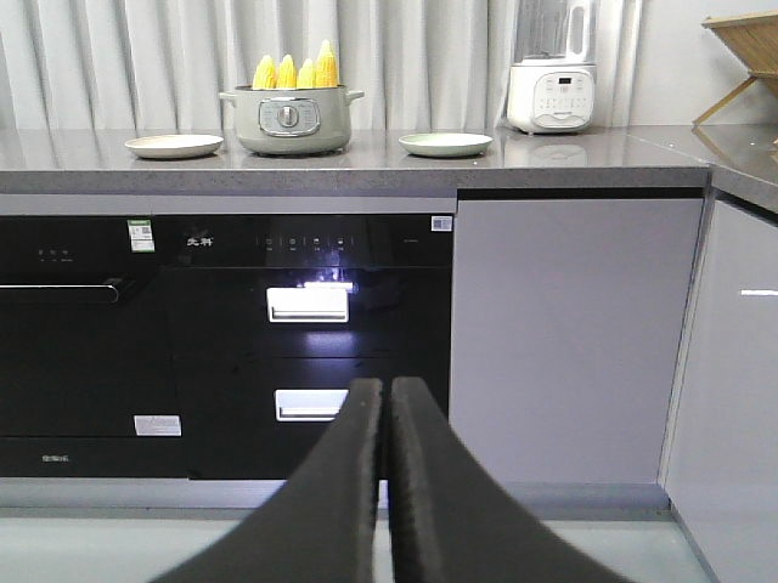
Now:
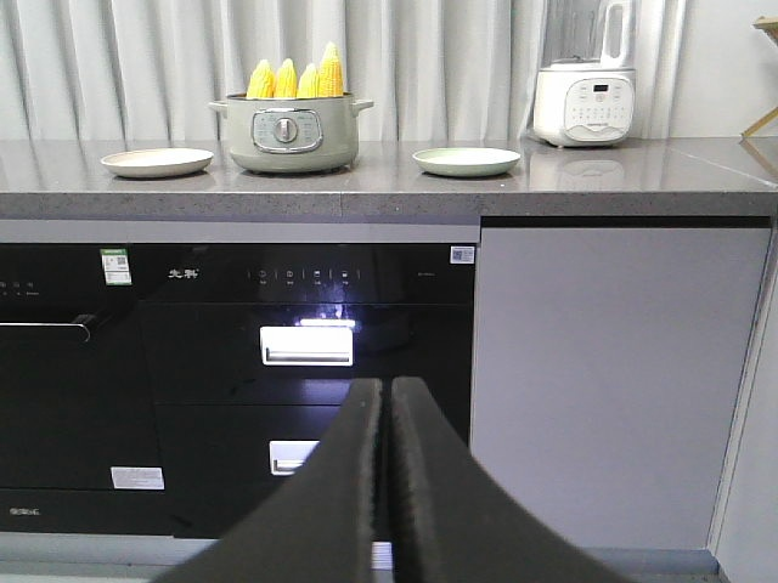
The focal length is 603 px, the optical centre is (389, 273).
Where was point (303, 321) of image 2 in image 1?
[306, 283]
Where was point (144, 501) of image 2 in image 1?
[163, 447]
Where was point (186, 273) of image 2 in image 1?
[202, 241]
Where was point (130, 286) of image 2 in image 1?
[153, 252]
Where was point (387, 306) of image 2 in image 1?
[377, 269]
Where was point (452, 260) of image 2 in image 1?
[433, 228]
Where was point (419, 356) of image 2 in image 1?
[406, 313]
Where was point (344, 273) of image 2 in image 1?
[340, 241]
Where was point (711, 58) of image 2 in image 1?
[666, 54]
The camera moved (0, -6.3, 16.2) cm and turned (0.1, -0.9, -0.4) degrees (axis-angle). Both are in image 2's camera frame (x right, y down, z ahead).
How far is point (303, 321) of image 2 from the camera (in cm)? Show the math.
Same point in image 1: (306, 283)
Lens distortion: small
Corrected for the turn = (306, 283) rotated by (-0.1, 0.9, 0.4) degrees = (316, 283)
Shift in y = 283 - 321 = -38 px
Pixels from centre = 283 - 273 = 10 px
Depth = (focal length · move down - pixels from centre · move ahead) / shift = (603 · (-6.3) - 10 · 16.2) / (-38) = (-3798.9 - 162) / (-38) = -3960.9 / (-38) = 104.2 cm
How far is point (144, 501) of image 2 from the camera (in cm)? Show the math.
Same point in image 1: (163, 447)
Lens distortion: small
Corrected for the turn = (163, 447) rotated by (-0.1, 0.9, 0.4) degrees = (172, 446)
Shift in y = 446 - 501 = -55 px
Pixels from centre = 446 - 273 = 173 px
Depth = (focal length · move down - pixels from centre · move ahead) / shift = (603 · (-6.3) - 173 · 16.2) / (-55) = (-3798.9 - 2802.6) / (-55) = -6601.5 / (-55) = 120.0 cm
